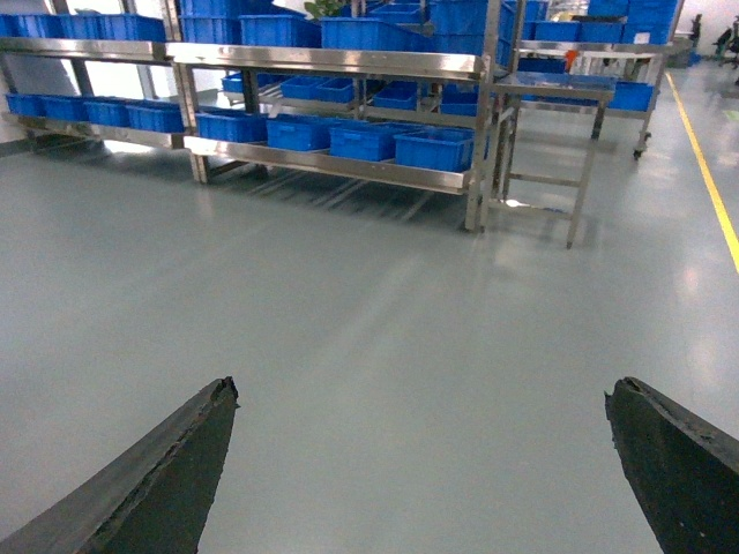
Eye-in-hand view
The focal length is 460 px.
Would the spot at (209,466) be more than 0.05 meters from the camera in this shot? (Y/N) Y.
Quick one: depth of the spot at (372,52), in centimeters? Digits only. 222.6
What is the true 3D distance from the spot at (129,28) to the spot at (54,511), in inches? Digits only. 137.6
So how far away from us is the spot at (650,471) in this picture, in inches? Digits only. 3.3
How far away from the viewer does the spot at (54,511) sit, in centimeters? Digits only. 6.2
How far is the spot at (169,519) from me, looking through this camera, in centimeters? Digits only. 7.3
